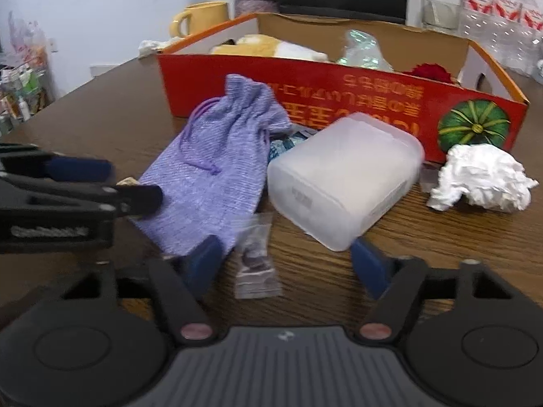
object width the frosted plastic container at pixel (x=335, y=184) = 6.5 cm.
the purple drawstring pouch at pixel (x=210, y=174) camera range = 20.2 cm.
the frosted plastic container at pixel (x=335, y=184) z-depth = 16.4 cm.
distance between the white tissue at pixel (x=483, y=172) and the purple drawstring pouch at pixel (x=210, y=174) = 18.2 cm.
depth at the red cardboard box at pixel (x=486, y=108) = 18.8 cm.
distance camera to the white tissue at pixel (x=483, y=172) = 16.7 cm.
